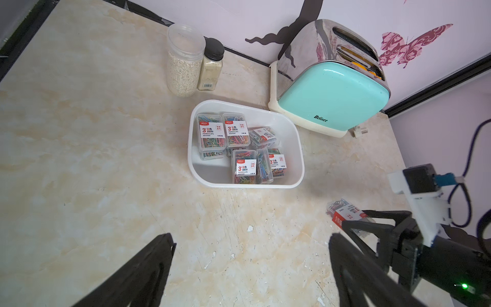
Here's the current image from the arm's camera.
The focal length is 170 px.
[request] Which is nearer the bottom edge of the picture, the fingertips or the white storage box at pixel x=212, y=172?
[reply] the fingertips
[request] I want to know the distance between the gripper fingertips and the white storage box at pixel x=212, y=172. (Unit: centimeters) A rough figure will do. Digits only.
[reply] 27
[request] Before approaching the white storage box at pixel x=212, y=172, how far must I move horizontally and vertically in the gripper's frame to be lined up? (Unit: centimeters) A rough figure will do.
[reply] left: 7 / down: 11
